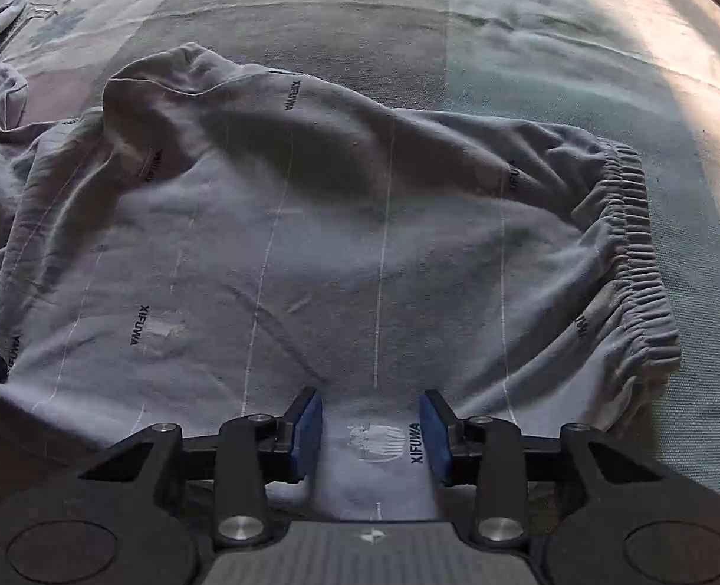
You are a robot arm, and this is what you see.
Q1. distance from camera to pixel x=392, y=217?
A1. 18.9 cm

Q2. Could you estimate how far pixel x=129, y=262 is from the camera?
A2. 18.5 cm

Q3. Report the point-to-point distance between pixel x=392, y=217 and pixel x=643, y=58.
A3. 26.5 cm

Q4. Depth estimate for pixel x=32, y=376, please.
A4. 16.5 cm

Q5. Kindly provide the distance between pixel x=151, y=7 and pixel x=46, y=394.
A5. 32.2 cm

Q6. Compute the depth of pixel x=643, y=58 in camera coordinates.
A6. 25.5 cm

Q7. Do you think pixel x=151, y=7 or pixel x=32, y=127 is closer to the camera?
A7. pixel x=32, y=127

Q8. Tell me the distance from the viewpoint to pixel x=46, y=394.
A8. 16.1 cm

